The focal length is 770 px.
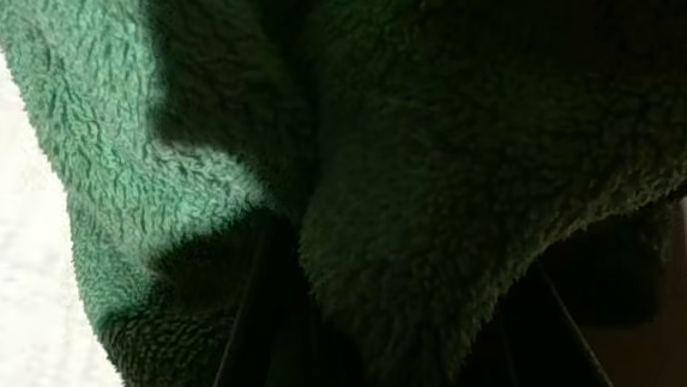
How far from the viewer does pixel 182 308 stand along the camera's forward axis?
0.425 ft

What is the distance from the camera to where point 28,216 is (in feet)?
0.505

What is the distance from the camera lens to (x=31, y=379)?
0.164m

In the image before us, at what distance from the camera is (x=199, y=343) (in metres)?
0.126

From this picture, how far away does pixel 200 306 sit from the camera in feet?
0.420

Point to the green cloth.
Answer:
[401, 48]

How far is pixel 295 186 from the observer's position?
114 millimetres

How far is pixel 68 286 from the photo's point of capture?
0.514ft

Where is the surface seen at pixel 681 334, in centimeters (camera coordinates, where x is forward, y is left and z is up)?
(14.5, -6.4, -2.7)

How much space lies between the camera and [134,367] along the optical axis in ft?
0.429

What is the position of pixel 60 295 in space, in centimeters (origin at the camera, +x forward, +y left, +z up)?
(15.8, 5.8, -2.1)
